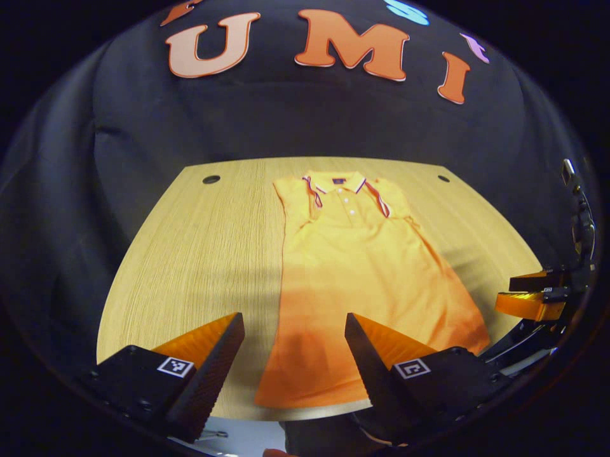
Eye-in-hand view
Which would the camera see as farther away: the surface at [208, 119] or the surface at [417, 135]? the surface at [417, 135]
Which is the more faraway one, the surface at [144, 325] or the surface at [207, 355]? the surface at [144, 325]
Which is farther out, the surface at [283, 384] or the surface at [223, 277]? the surface at [223, 277]
What's the camera depth reading for the surface at [133, 209]? A rough figure will do. Say it as you would aloud. fifty-six centimetres
What distance separates the surface at [207, 355] from the surface at [208, 119]? A rough figure will do. Say it as you would aloud. sixty-nine centimetres
need distance the surface at [133, 209] to the surface at [223, 277]
A rough figure will do. Say it as you would aloud. fifty-eight centimetres
